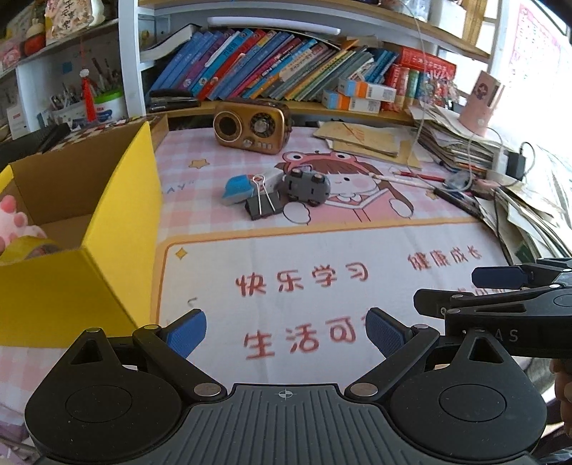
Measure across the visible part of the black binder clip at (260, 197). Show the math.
True size ~ 5.5 cm
Edges: (253, 176), (267, 216)
Size in the image = sqrt((267 - 253)**2 + (216 - 176)**2) = 42 px
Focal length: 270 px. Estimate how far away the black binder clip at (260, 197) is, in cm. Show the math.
Distance from the camera = focal length * true size / size in the image = 270 * 5.5 / 42 = 35.4 cm
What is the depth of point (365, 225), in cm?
33.4
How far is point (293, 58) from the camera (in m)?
0.532
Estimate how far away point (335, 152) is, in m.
0.490
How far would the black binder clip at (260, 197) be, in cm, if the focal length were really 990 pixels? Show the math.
Distance from the camera = focal length * true size / size in the image = 990 * 5.5 / 42 = 129.6 cm
